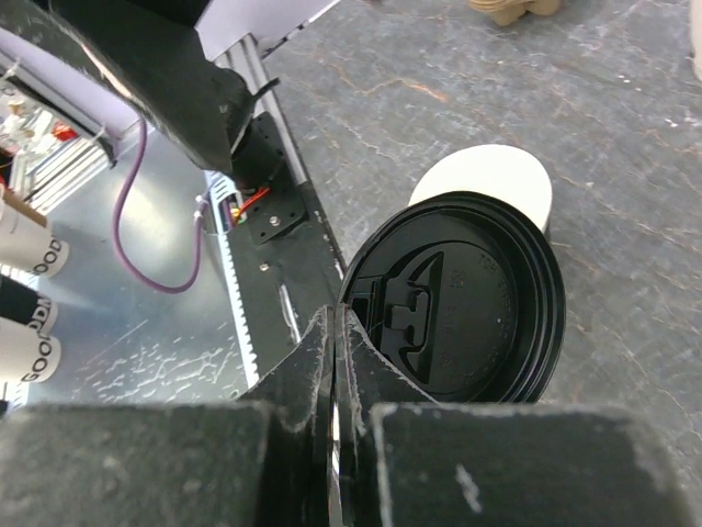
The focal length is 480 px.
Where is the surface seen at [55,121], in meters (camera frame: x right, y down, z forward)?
(-0.564, -0.271, 0.886)

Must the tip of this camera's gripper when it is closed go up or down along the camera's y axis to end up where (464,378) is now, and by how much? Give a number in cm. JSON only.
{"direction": "down", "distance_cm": 2.4}

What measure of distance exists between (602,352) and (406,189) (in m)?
0.227

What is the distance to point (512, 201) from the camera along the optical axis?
0.284 metres

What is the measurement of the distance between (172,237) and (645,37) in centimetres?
54.9

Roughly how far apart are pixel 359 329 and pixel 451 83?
0.441 m

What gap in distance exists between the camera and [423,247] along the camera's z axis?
0.167 m

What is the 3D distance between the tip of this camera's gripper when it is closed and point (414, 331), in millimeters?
33

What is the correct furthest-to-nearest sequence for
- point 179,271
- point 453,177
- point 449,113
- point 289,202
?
point 179,271
point 289,202
point 449,113
point 453,177

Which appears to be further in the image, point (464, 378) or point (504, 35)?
point (504, 35)

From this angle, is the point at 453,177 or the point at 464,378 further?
the point at 453,177

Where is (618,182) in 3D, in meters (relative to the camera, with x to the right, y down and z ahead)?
(0.207, -0.063, 0.371)

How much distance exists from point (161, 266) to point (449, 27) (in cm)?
44.5

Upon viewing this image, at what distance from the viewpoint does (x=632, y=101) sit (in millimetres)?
394

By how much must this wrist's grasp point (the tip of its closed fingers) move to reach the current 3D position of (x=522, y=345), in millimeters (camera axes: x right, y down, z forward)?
(69, 13, 28)

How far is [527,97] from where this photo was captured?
44.5 cm

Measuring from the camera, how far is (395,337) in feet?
0.546

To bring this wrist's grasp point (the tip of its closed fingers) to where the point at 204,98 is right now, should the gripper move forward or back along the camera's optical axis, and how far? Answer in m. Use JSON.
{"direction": "forward", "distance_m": 0.040}

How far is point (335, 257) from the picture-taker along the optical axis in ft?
1.543

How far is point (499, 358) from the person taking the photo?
177 millimetres

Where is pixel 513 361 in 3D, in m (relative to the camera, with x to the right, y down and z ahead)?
(0.061, 0.037, 0.177)

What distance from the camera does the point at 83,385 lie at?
22.24 inches

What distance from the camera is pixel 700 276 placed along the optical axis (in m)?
0.318

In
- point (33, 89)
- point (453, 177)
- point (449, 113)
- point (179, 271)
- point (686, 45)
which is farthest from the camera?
point (33, 89)

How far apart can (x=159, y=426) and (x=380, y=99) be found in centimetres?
54.4

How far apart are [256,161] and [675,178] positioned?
0.389 meters

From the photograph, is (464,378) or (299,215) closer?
(464,378)
